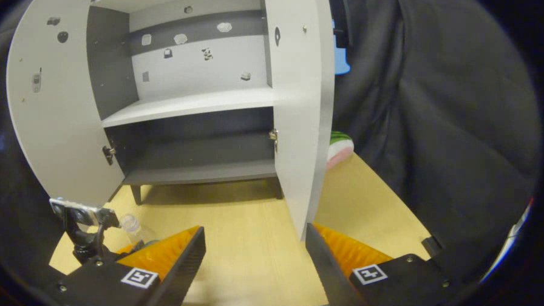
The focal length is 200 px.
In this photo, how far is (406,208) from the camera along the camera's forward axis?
48.0 centimetres

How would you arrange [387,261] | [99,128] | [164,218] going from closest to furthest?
[387,261] < [99,128] < [164,218]

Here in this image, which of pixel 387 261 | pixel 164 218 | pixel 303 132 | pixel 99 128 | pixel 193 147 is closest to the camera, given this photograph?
pixel 387 261

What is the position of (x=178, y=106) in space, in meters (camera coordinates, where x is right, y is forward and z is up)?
(-0.222, 0.413, 0.127)

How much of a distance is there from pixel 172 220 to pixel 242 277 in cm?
28.0

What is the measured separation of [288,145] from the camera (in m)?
0.336

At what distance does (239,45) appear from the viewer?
54.1 centimetres

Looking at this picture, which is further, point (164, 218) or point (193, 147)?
point (193, 147)

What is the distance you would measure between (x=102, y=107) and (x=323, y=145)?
56.2cm

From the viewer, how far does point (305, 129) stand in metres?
0.235

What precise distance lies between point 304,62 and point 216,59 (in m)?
0.478

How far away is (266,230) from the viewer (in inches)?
17.86

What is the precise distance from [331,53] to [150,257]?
23.3cm

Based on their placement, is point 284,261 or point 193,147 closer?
point 284,261

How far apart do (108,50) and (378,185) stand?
1.013 meters

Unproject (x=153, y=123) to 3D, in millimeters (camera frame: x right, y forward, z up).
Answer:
(-452, 633, 128)

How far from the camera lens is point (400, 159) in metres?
0.923

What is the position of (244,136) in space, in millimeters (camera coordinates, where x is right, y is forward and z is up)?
(-99, 708, 70)

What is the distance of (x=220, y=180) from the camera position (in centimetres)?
50.6

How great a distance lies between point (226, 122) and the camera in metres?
0.689

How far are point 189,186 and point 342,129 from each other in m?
0.723

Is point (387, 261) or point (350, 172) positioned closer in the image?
point (387, 261)

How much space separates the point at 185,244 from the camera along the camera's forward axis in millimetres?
110
